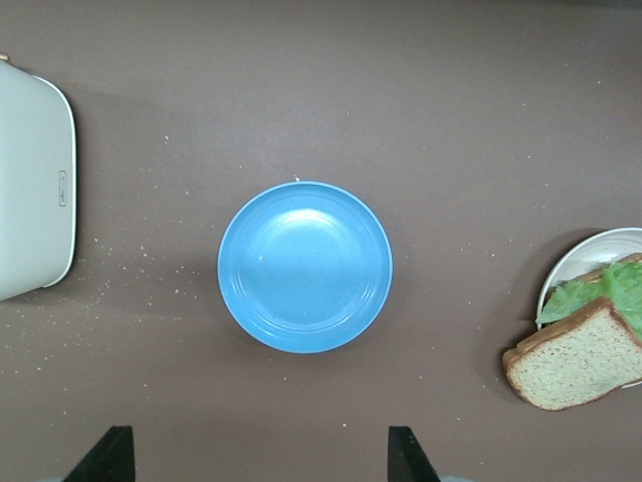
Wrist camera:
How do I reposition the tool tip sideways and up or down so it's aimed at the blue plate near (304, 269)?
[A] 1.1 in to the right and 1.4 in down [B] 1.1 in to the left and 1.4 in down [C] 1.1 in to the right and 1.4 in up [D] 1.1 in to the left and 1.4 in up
C
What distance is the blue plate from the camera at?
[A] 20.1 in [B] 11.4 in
A
